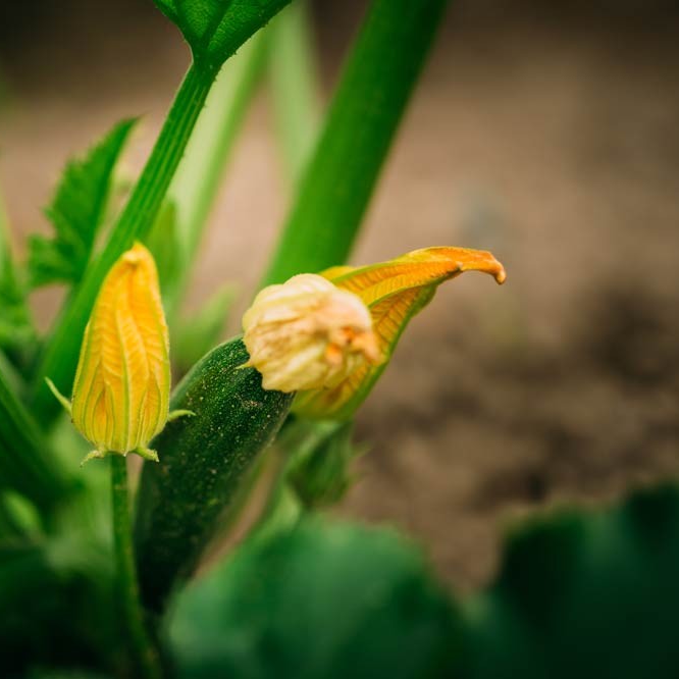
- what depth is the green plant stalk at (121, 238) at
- 0.482 m
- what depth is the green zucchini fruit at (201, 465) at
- 0.482 m
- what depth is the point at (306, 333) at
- 0.402 m
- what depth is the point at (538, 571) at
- 0.579 m
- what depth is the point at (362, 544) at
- 0.639 m
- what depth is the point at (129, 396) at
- 0.421 m
